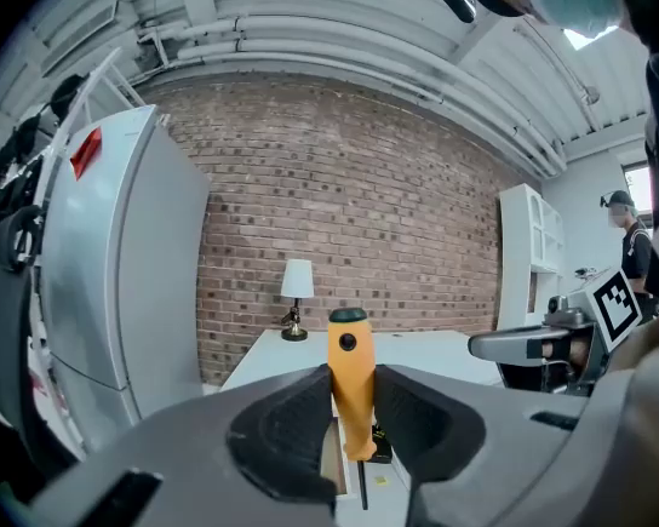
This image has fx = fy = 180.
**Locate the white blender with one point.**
I don't see a white blender.

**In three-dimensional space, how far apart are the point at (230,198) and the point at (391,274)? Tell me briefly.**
That's roughly 105.8 centimetres.

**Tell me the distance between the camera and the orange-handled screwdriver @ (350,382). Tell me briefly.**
It's 9.4 centimetres away.

